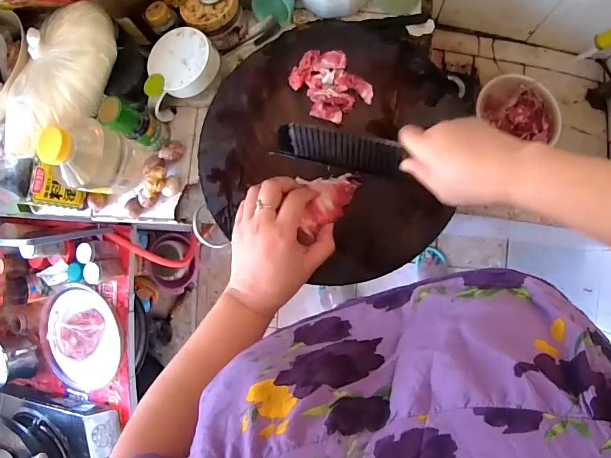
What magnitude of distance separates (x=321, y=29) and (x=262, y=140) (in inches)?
7.13

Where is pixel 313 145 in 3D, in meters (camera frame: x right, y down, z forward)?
(0.008, -0.095, 0.476)

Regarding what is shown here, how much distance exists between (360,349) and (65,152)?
1.199 ft

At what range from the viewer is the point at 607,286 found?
0.70m

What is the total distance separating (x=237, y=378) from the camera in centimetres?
27.2

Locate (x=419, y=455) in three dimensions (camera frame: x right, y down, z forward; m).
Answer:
(0.055, 0.113, 0.185)

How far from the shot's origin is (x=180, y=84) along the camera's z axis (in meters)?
0.45

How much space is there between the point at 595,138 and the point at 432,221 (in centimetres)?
56.6

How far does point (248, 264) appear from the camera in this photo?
414 mm

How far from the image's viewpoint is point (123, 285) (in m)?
0.88

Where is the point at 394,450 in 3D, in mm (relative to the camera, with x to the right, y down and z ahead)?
(43, 113, 191)

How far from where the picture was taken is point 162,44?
1.484ft

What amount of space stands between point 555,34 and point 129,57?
0.79 meters

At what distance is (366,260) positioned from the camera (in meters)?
0.47

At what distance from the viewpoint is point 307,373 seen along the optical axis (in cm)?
25.2

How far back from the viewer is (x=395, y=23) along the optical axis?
522mm
